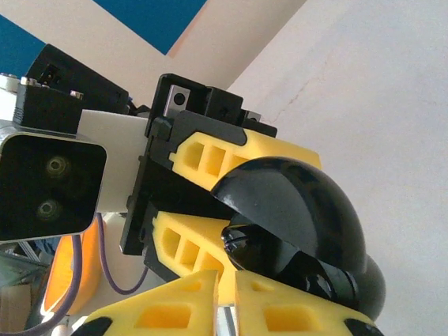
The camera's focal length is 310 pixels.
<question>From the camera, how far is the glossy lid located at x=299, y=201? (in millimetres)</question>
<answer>~67 mm</answer>
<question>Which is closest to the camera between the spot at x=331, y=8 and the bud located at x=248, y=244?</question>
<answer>The bud located at x=248, y=244</answer>
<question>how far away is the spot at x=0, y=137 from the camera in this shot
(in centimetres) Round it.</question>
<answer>~10 cm</answer>
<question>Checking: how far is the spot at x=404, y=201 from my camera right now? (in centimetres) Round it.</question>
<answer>~28 cm</answer>
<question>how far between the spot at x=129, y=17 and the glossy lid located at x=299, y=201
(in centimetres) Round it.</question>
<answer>~64 cm</answer>
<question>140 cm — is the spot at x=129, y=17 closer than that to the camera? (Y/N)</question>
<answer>Y</answer>
